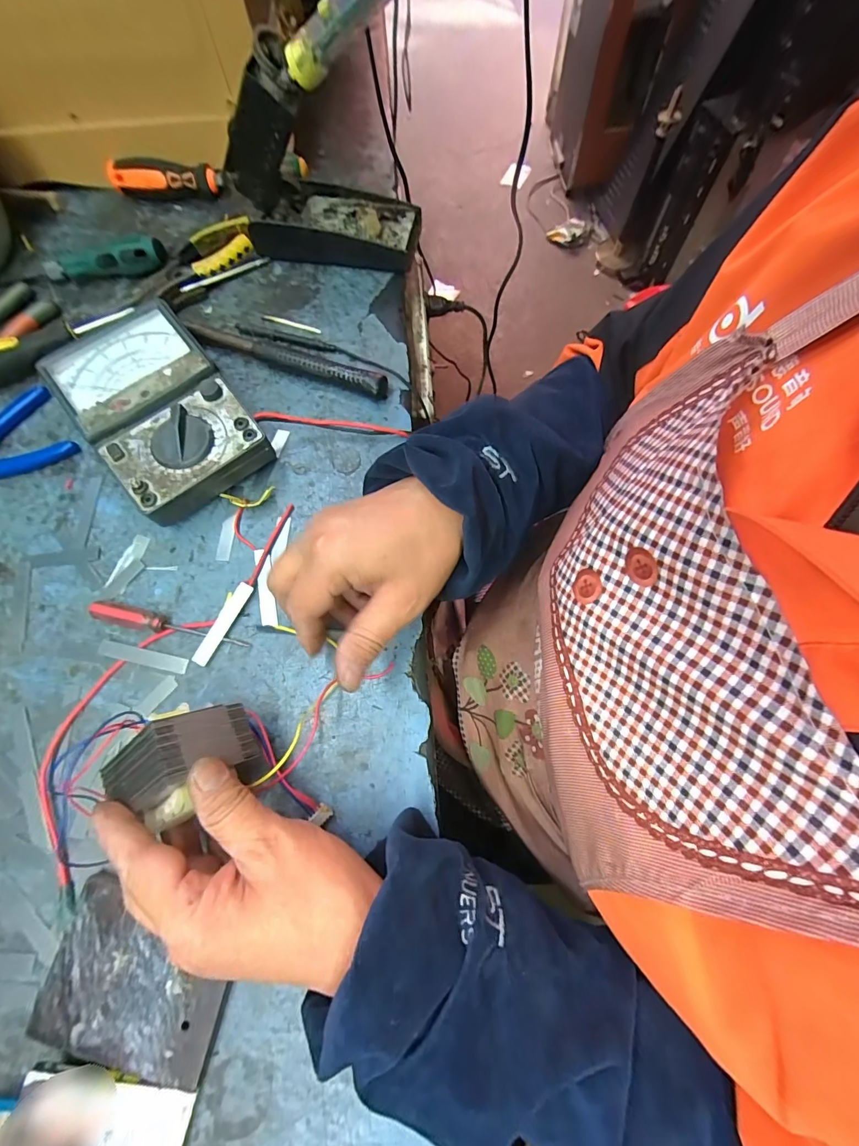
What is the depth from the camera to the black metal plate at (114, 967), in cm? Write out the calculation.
Opposite edges: (112, 871), (40, 1043)
True size parallel to the image plane ≈ 11.0 cm
Size in pixels = √((112 - 40)² + (1043 - 871)²) = 186 px
Focal length ≈ 430 px
Depth = focal length · true size / size in pixels = 430 · 11.0 / 186 = 25.4 cm
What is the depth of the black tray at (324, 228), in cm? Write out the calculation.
Opposite edges: (249, 222), (419, 241)
True size parallel to the image plane ≈ 17.1 cm
Size in pixels = √((419 - 249)² + (241 - 222)²) = 171 px
Depth = focal length · true size / size in pixels = 430 · 17.1 / 171 = 43.0 cm
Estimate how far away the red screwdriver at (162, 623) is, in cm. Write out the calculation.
Opposite edges: (88, 608), (247, 643)
True size parallel to the image plane ≈ 12.1 cm
Size in pixels = √((247 - 88)² + (643 - 608)²) = 163 px
Depth = focal length · true size / size in pixels = 430 · 12.1 / 163 = 31.9 cm
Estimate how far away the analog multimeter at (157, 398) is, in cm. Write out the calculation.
Opposite edges: (87, 335), (209, 504)
True size parallel to the image plane ≈ 17.3 cm
Size in pixels = √((209 - 87)² + (504 - 335)²) = 208 px
Depth = focal length · true size / size in pixels = 430 · 17.3 / 208 = 35.8 cm
